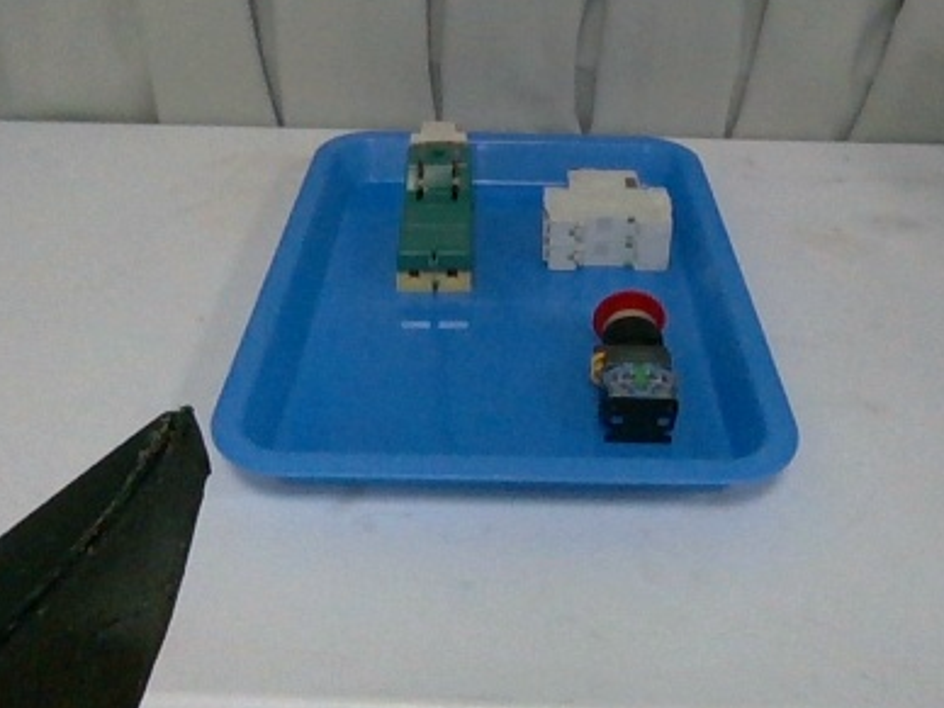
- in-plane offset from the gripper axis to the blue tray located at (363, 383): left by 77 millimeters, down by 259 millimeters
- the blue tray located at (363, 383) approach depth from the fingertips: 318 millimeters
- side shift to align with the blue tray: left by 77 millimeters
